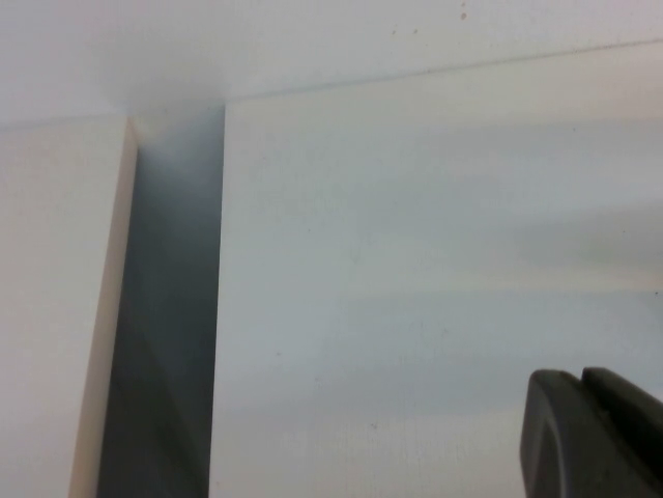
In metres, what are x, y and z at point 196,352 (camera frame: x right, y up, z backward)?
(-0.145, -0.098, -0.693)

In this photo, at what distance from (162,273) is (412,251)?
0.322 m

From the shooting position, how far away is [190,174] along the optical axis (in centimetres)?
53.9

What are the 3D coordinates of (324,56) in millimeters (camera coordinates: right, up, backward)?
(-2, 155, -474)

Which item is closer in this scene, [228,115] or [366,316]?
[366,316]

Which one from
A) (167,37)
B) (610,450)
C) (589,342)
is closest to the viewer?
(610,450)

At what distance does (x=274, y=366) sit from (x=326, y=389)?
32 mm

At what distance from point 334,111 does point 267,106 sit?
0.052 meters

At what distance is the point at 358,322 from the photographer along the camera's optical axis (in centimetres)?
34.3

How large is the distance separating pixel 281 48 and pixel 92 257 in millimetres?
203

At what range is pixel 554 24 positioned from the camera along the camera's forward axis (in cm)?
47.9

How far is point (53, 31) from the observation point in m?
0.449

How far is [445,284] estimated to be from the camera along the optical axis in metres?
0.351

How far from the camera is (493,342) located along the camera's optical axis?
324 millimetres

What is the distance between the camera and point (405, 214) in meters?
0.391

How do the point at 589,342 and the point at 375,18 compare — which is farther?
the point at 375,18

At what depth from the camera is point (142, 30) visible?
1.482ft
